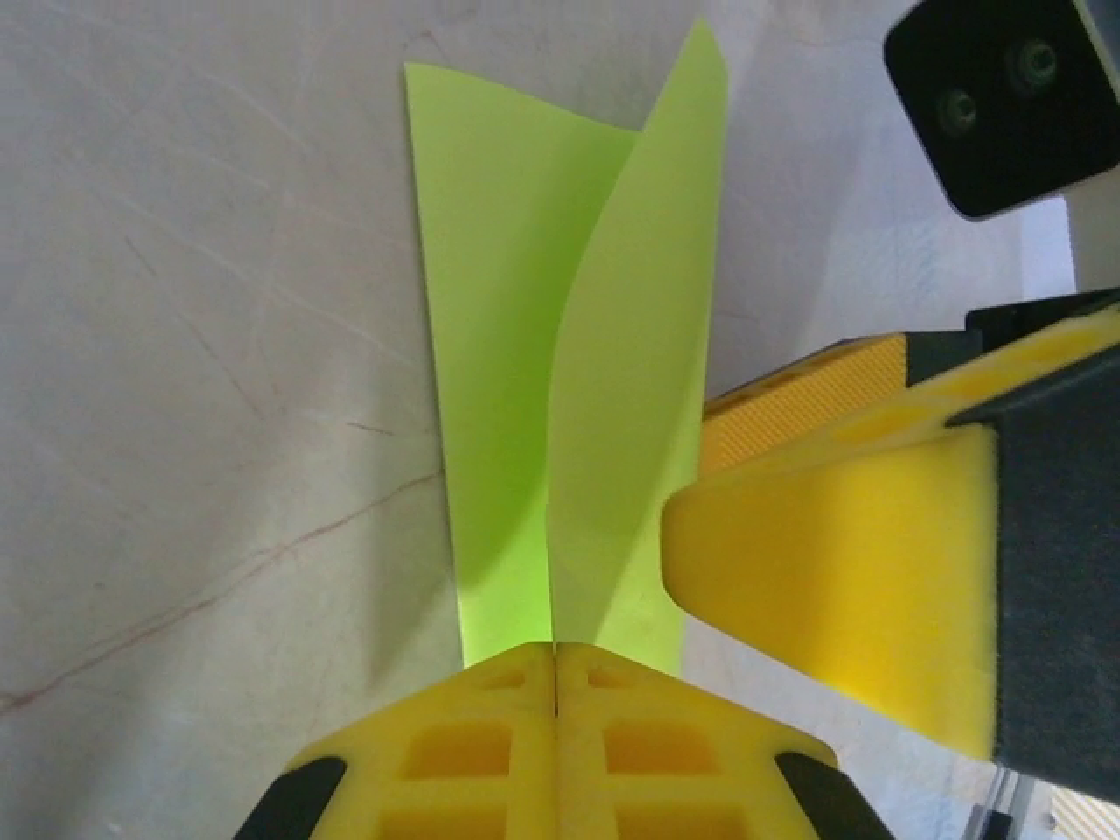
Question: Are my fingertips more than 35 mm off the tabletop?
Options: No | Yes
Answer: No

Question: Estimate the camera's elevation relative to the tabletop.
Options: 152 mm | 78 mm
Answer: 78 mm

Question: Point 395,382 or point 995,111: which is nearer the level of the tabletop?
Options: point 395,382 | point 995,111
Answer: point 395,382

